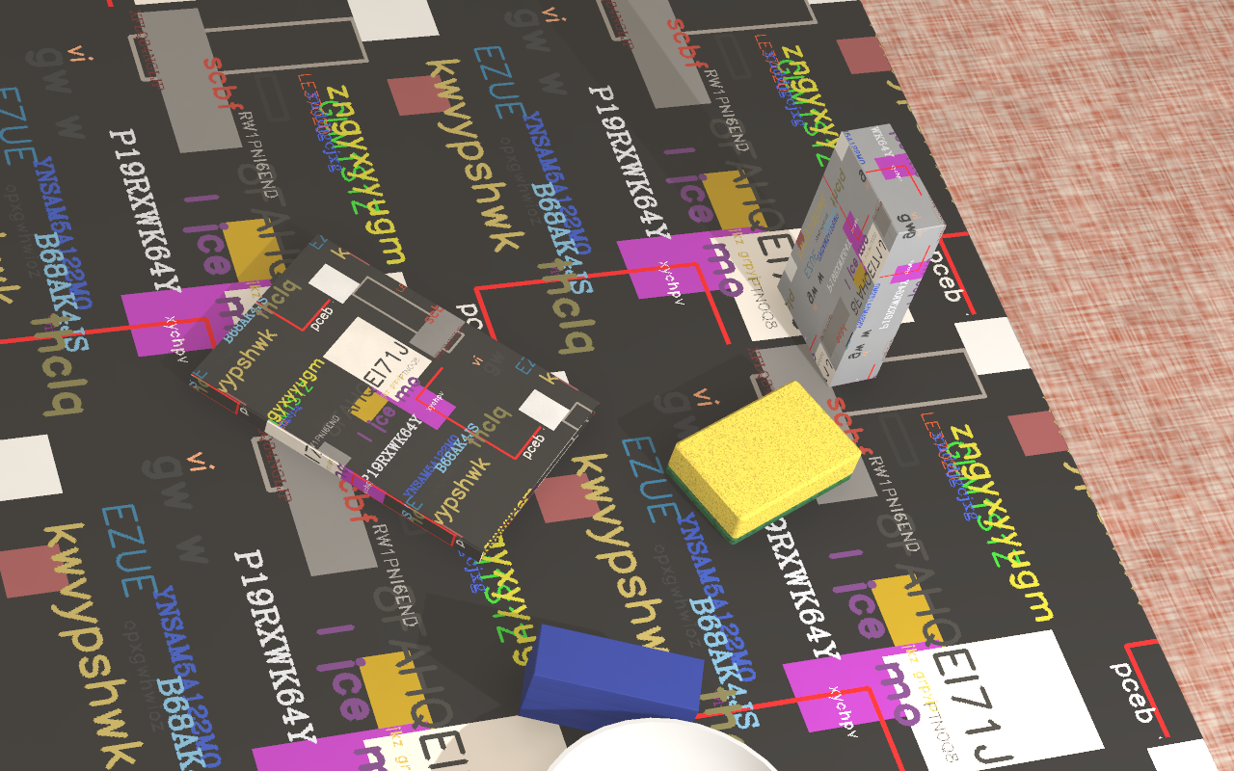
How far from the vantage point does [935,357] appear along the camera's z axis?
7.758 feet

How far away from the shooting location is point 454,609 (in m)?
2.146

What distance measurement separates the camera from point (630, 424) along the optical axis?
226.8 cm

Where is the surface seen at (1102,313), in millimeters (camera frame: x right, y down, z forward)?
(473, -70, 3301)

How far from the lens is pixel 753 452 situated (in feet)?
7.339

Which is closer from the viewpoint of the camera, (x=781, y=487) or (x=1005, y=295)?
(x=781, y=487)

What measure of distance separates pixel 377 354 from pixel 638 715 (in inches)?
12.57

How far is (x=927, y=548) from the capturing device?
2.260m

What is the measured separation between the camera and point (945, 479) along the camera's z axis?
2.300m

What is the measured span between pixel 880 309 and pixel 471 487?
0.998 feet

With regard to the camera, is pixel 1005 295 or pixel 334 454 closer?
pixel 334 454

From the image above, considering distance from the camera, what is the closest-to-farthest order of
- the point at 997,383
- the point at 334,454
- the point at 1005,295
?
the point at 334,454
the point at 997,383
the point at 1005,295

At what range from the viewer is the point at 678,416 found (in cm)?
228.1

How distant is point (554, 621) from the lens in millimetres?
2157

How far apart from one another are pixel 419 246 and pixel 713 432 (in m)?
0.249

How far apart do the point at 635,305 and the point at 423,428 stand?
7.94 inches

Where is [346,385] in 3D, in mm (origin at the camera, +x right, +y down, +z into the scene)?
(-177, 0, 2218)
